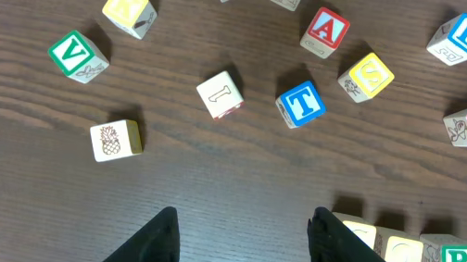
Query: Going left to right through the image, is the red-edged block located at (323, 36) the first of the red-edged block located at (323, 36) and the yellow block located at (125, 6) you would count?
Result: no
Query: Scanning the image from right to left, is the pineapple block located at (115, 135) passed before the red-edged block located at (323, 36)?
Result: no
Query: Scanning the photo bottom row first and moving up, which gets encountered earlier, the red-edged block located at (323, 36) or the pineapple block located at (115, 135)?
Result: the pineapple block
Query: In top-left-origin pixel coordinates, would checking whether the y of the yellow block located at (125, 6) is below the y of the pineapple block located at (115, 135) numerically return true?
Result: yes
